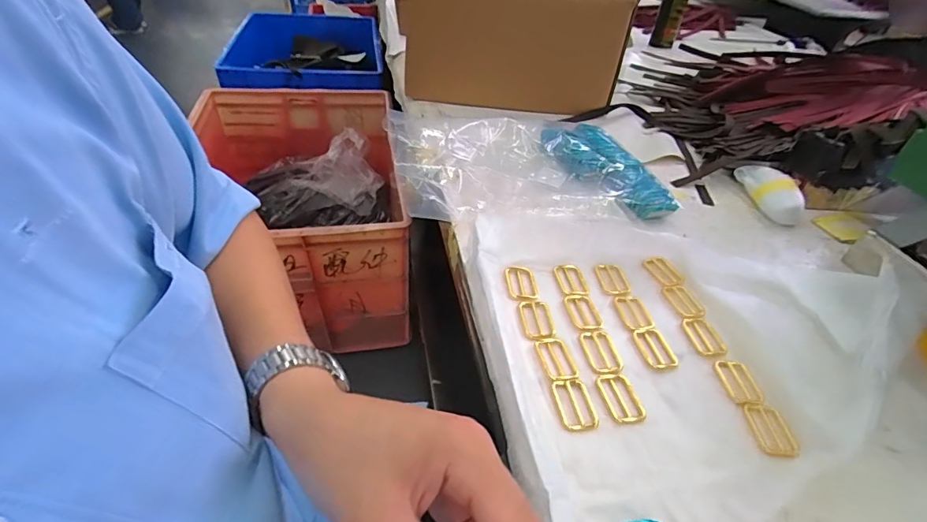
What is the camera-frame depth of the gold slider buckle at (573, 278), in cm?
48.2
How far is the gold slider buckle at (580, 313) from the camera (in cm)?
44.7
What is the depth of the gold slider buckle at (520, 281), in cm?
46.9
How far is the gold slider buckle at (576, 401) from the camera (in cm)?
36.9
